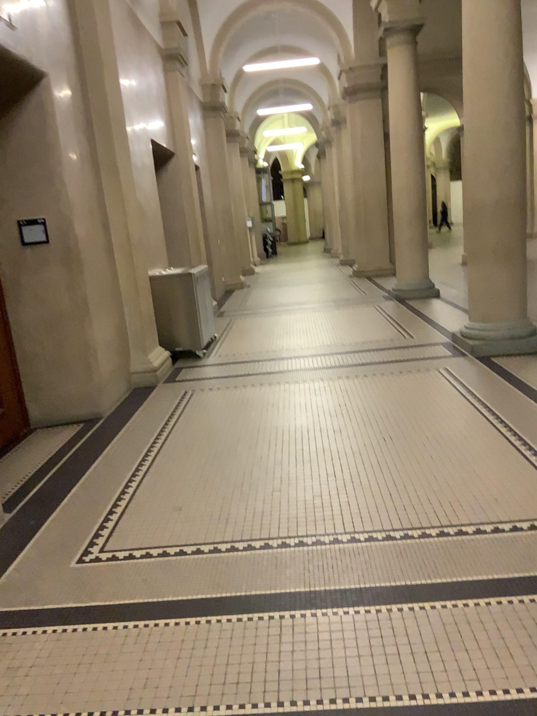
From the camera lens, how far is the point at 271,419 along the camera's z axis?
426 centimetres

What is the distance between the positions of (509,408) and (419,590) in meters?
2.09

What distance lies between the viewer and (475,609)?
2.10m

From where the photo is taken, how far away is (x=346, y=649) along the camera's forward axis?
199 centimetres

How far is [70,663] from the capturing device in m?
2.06

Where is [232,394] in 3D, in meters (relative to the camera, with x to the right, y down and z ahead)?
(-0.29, 0.37, 4.96)

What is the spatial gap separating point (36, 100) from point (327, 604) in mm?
4134

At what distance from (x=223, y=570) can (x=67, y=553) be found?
0.79m

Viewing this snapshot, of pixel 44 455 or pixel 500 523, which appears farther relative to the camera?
pixel 44 455

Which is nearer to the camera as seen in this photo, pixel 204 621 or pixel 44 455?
pixel 204 621

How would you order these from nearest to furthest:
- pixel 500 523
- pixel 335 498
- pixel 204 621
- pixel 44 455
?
pixel 204 621
pixel 500 523
pixel 335 498
pixel 44 455

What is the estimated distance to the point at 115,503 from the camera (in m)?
3.22

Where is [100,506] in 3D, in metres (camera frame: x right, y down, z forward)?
(-0.90, 0.84, 3.20)

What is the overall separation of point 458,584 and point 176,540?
4.16ft

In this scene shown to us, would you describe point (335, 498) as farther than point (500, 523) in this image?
Yes

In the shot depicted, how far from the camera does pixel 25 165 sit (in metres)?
4.56

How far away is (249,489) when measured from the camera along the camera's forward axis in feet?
10.5

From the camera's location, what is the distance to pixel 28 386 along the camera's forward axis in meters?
4.86

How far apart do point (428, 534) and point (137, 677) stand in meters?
1.32

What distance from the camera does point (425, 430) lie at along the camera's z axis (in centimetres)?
377

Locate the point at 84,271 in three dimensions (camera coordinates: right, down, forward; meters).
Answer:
(-1.53, -0.66, 4.94)

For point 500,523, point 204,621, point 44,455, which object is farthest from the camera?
point 44,455

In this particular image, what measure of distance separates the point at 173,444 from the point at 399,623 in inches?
88.0
